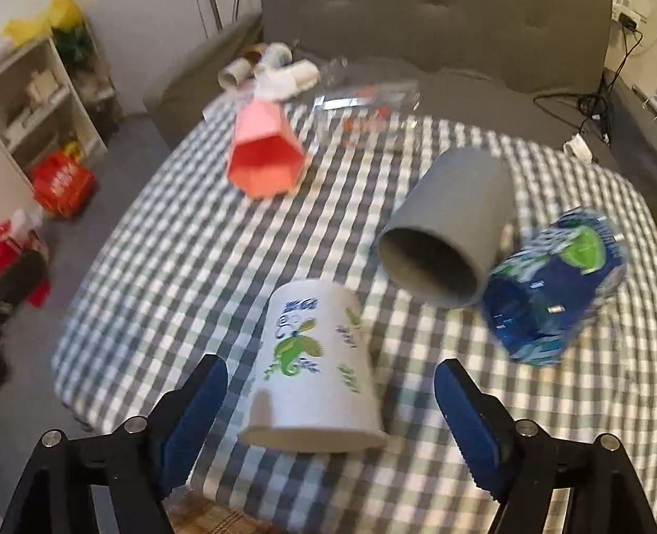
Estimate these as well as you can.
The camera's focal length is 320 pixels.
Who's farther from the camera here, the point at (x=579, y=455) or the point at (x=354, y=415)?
the point at (x=354, y=415)

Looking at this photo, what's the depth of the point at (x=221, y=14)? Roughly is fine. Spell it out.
ninety-three centimetres

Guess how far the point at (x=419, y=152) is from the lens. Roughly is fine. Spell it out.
thirty centimetres

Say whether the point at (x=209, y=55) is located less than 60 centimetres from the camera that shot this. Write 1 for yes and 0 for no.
0

